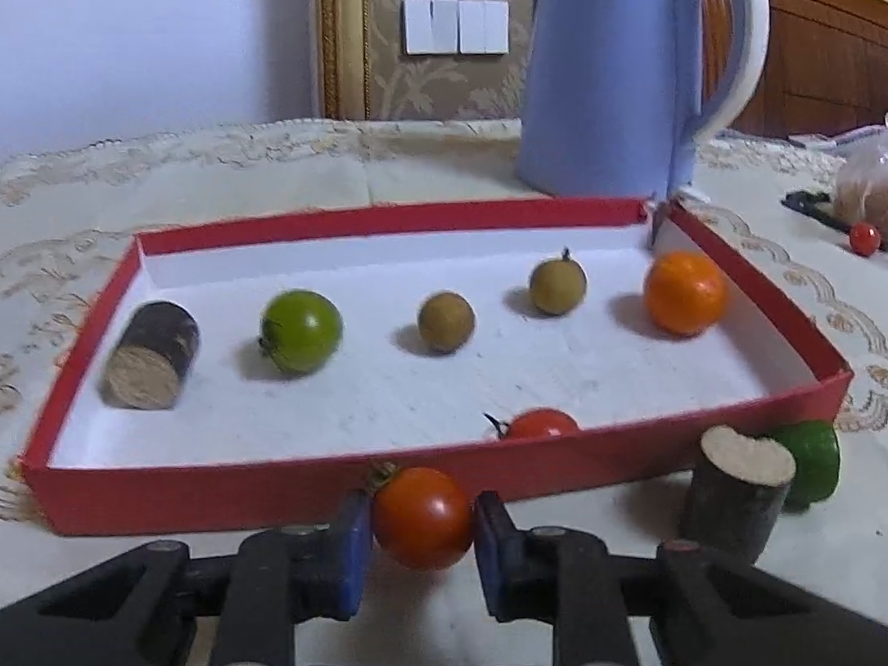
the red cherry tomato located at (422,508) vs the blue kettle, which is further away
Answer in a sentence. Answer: I'd go with the blue kettle.
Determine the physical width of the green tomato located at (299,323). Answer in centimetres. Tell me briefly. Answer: Looks like 3.4 cm.
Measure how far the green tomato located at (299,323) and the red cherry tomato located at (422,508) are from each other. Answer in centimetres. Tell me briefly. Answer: Approximately 13.0 cm.
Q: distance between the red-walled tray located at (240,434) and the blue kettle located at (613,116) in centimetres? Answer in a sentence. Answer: The distance is about 34.5 cm.
